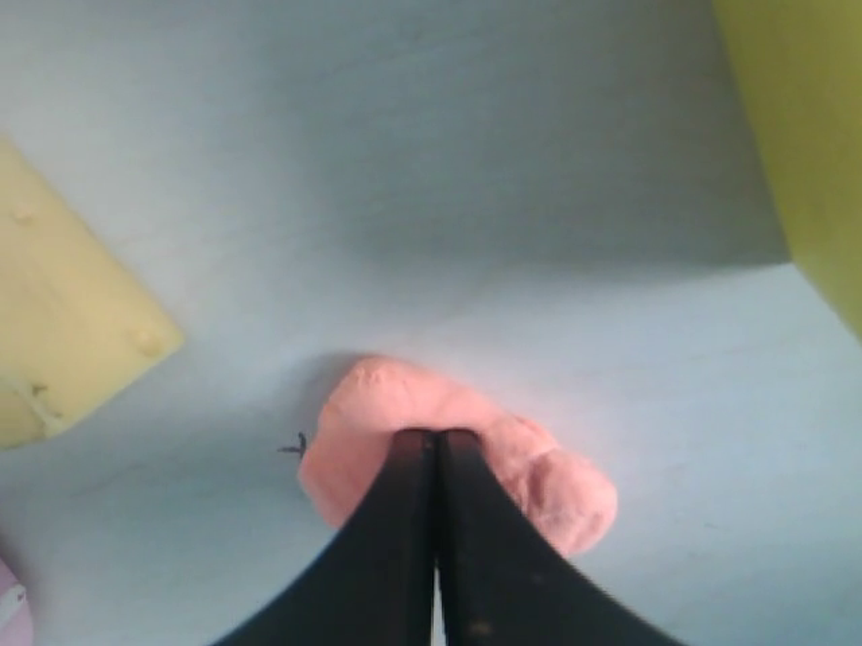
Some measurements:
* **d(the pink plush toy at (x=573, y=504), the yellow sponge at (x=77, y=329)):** 8.6 cm
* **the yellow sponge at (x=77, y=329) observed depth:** 10.5 cm
